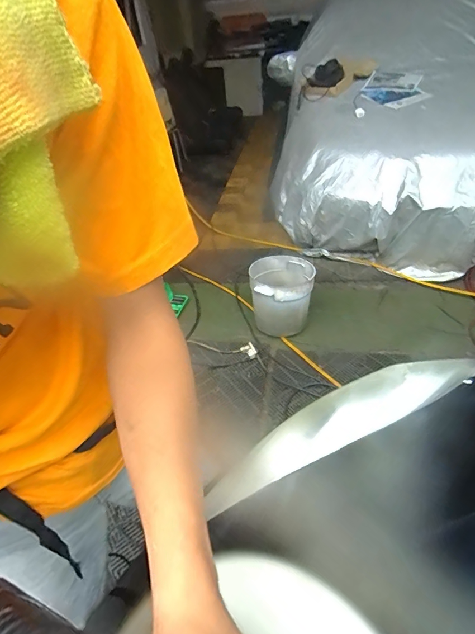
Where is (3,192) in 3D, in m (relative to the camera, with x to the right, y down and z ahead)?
(-0.095, -0.050, 0.148)

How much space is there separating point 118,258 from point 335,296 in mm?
1921

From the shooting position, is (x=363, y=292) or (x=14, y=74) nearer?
(x=14, y=74)

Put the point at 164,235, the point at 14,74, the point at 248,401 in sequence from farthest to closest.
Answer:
1. the point at 248,401
2. the point at 164,235
3. the point at 14,74

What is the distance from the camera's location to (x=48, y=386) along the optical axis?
366 millimetres

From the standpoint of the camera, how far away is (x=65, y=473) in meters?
0.434

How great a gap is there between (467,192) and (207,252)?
1543 millimetres

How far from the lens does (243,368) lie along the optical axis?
5.537 feet

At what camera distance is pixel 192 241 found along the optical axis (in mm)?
303

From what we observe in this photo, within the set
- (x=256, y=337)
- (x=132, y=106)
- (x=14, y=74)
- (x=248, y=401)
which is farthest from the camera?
(x=256, y=337)

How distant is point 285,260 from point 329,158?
73.4 cm

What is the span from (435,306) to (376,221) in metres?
0.549

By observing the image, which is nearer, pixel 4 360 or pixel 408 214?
pixel 4 360

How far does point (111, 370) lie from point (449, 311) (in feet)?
6.616

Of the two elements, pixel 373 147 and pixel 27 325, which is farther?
pixel 373 147

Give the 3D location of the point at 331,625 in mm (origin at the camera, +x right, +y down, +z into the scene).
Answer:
(67, 219, 260)

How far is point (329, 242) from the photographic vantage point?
2.285 m

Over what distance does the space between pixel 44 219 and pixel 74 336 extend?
242 millimetres

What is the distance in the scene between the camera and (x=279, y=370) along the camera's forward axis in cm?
166.1

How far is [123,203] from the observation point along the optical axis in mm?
260

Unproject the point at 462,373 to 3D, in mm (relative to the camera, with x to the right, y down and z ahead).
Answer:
(276, 69, 449)

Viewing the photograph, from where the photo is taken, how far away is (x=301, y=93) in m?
2.532

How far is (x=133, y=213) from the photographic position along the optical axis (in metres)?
0.267
